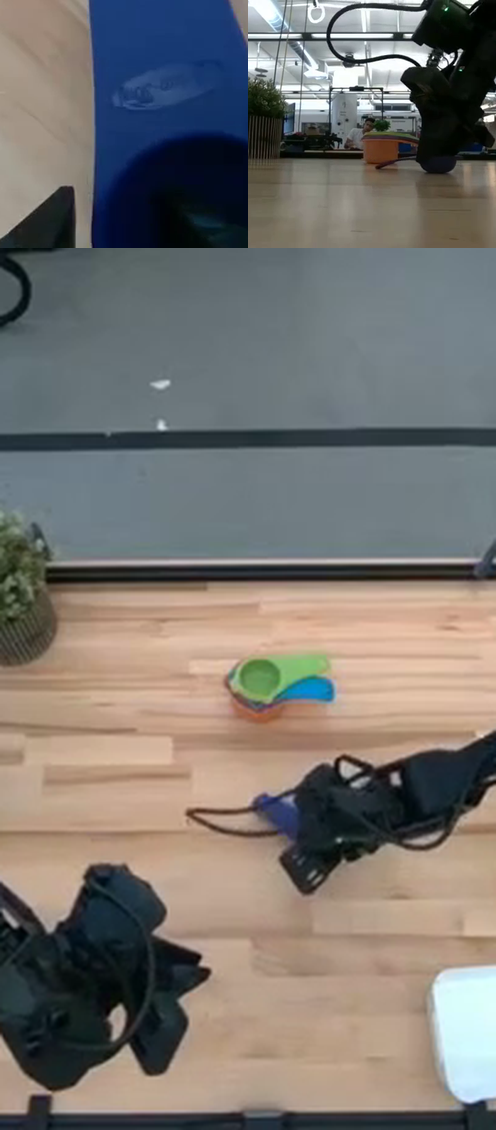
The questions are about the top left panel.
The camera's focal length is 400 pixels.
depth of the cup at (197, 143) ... 9.9cm.
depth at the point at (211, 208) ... 9.3cm.
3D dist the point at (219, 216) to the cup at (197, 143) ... 2.0cm.
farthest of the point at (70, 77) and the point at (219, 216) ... The point at (70, 77).
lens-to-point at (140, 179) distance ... 10.0cm.
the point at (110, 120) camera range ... 10.1cm.
